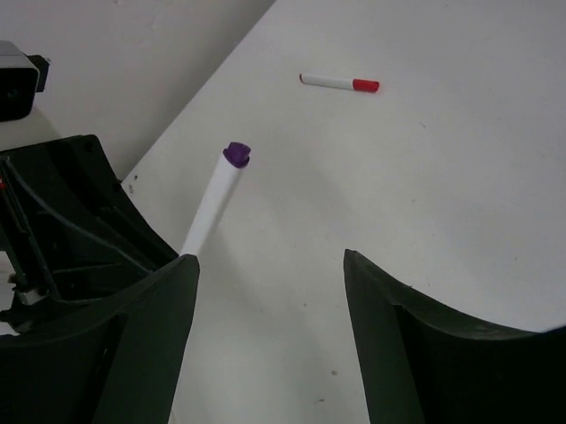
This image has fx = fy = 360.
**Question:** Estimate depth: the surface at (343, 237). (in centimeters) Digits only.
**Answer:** 35.8

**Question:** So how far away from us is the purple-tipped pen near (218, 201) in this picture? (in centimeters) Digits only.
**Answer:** 16.1

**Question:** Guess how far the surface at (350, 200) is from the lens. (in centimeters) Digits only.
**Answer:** 37.0

